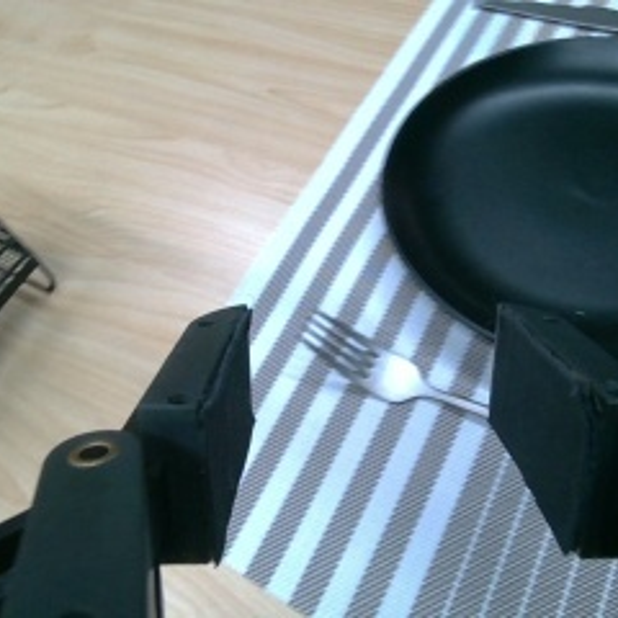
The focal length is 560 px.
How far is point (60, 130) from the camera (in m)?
0.408
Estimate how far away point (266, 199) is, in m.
0.341
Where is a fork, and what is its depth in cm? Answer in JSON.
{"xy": [374, 366], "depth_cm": 27.4}
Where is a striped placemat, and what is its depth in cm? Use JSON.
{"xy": [390, 526], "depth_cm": 23.8}
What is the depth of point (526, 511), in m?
0.232
